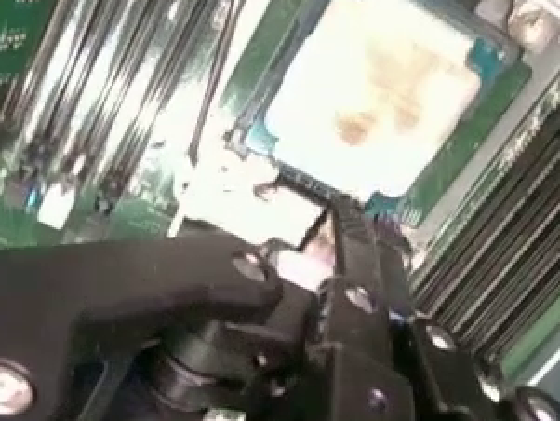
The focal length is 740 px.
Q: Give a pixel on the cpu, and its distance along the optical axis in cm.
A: (376, 73), 18 centimetres
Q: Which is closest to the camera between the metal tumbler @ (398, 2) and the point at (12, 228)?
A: The camera can't see the metal tumbler from here.
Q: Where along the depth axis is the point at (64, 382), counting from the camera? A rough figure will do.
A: The camera is 7 centimetres from the point at (64, 382).
